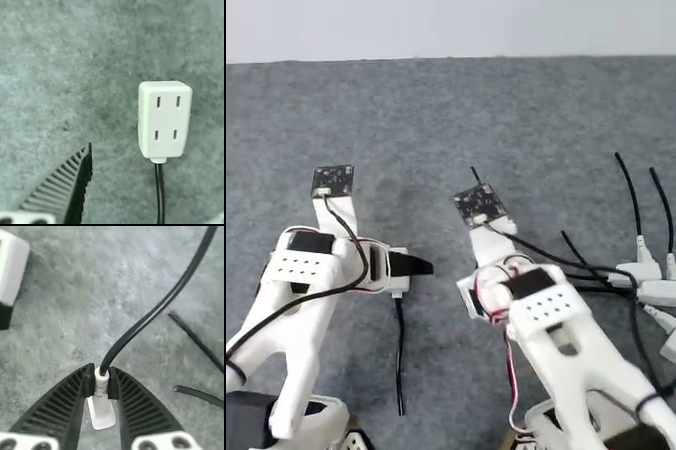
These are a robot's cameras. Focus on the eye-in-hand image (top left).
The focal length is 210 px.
Camera-to-white outlet block @ x=163, y=118 range?
Answer: 4.7 inches
Looking at this photo, would you say the surface at x=181, y=122 is nearer to the camera than the surface at x=216, y=209? (Y/N)
Answer: Y
What is the distance between the white outlet block @ x=163, y=118 and the surface at x=25, y=55, measured point to point?
Answer: 3.5 inches
10 inches — is the surface at x=164, y=120 closer than that to the camera? (Y/N)
Answer: Y
Which is the far one, the surface at x=72, y=175 or the surface at x=129, y=174?
Answer: the surface at x=129, y=174
From the camera, how far is the surface at x=70, y=77?
Answer: 5.1 inches
What depth would a depth sensor at the camera report for the surface at x=25, y=55?
Answer: 4.9 inches
